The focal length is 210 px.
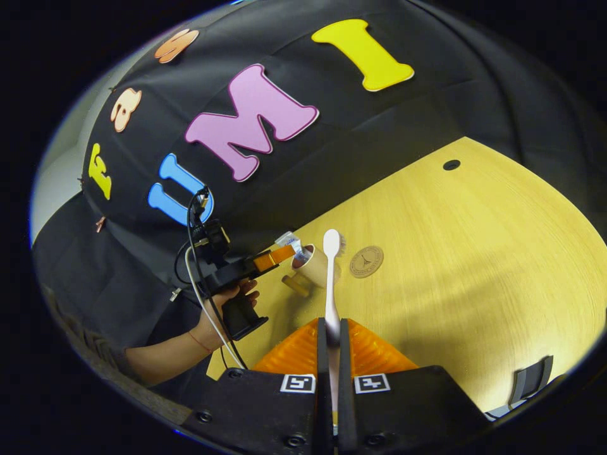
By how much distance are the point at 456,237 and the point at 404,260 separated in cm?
11.4

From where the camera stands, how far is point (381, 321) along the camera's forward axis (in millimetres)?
289

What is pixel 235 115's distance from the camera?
19.90 inches

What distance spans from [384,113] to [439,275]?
51.6 cm

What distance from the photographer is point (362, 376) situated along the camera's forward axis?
59 mm

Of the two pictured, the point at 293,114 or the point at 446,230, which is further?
the point at 293,114

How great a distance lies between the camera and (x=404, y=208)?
0.460 metres

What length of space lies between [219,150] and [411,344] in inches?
29.48

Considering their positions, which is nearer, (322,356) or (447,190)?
(322,356)

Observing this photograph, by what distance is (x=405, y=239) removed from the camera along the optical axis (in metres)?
0.389

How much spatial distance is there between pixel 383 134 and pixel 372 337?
618mm

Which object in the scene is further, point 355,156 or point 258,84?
point 355,156

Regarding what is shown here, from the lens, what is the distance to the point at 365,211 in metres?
0.591

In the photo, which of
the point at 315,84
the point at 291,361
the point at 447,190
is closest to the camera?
the point at 291,361

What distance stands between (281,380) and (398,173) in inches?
27.27

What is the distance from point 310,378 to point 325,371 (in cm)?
1.5

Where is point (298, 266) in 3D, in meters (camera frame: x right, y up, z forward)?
(-0.012, -0.106, 0.475)

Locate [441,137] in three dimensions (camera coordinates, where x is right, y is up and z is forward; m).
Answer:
(0.440, 0.344, 0.488)

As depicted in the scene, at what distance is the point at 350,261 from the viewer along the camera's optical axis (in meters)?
0.475

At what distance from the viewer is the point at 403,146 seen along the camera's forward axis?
0.545 metres

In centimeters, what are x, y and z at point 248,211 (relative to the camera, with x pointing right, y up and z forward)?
(-21.9, 7.2, 77.9)

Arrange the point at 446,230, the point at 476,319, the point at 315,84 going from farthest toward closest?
the point at 315,84 > the point at 446,230 > the point at 476,319

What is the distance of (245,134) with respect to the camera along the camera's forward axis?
55.5 cm
